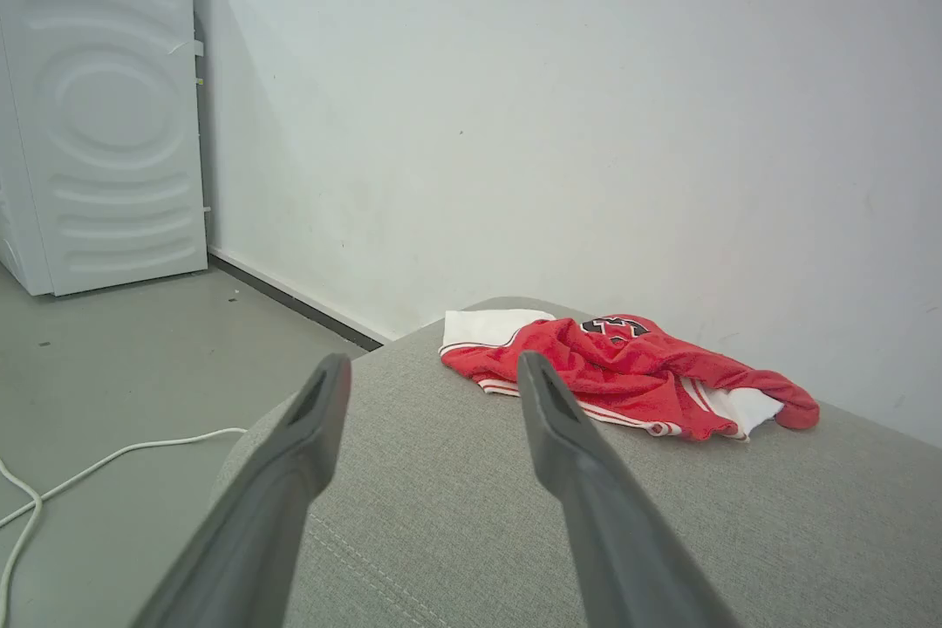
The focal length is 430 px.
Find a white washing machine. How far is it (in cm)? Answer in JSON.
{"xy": [58, 84], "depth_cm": 100.2}
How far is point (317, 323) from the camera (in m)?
1.343
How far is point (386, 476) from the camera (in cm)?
31.5
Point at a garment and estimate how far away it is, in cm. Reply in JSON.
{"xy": [647, 380], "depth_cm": 39.2}
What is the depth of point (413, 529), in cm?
28.2
